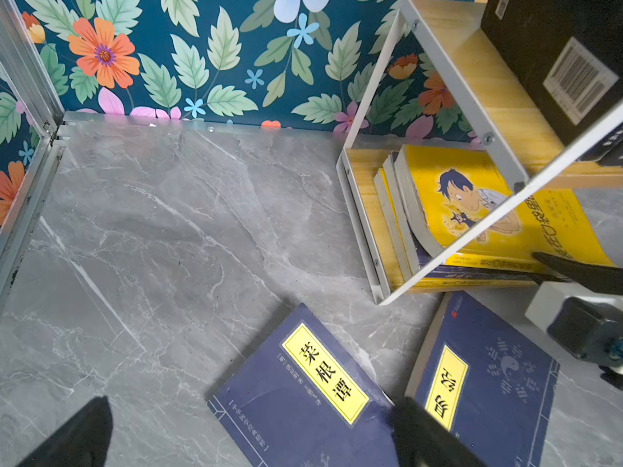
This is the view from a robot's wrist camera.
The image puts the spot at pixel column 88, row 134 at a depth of 15.1 inches.
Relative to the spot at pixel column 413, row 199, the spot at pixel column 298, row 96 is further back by 5.0 inches.
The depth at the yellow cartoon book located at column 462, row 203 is 14.5 inches.
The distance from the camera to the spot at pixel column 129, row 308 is 11.3 inches.
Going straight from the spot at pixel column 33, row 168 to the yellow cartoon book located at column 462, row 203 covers 22.5 inches.
